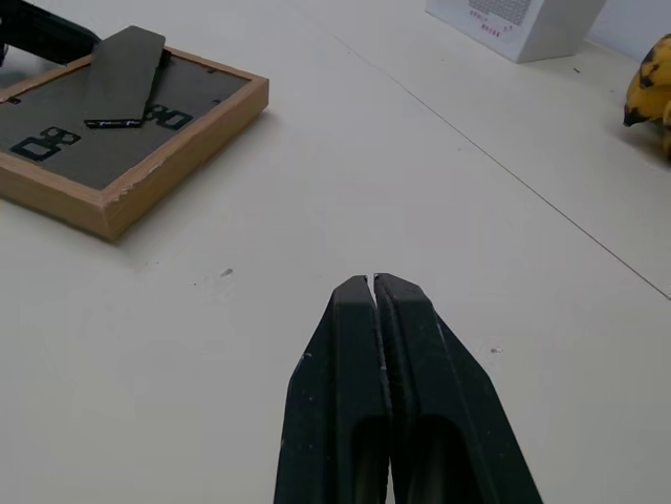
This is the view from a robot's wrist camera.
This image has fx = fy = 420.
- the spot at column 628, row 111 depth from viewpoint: 0.33 m.
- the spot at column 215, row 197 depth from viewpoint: 0.22 m.
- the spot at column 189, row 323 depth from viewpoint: 0.16 m.
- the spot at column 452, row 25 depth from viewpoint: 0.51 m.
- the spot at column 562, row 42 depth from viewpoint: 0.47 m.
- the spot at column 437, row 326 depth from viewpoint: 0.07 m.
